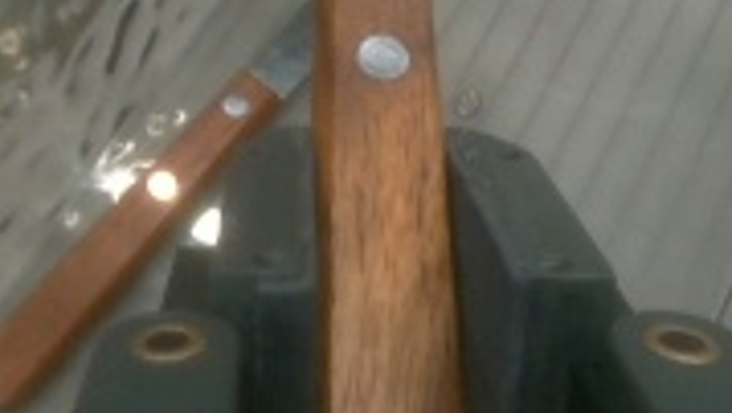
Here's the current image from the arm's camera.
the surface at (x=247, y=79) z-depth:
0.221m.
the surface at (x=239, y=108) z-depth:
0.217m.
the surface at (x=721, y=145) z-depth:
0.233m.
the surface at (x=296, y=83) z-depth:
0.225m.
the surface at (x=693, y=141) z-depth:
0.233m.
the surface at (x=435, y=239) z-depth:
0.086m.
